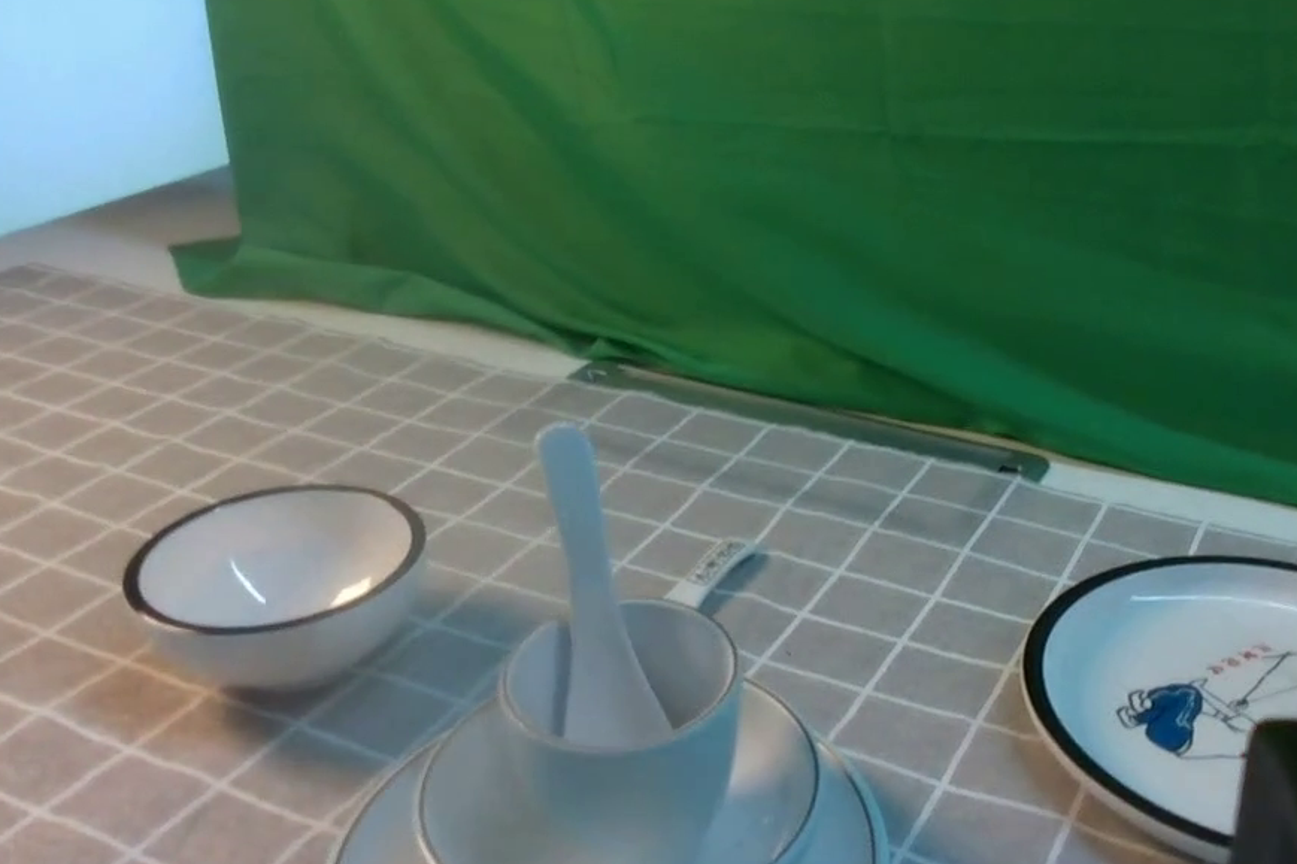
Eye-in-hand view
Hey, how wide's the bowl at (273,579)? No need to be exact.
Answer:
The bowl at (273,579): about 11cm.
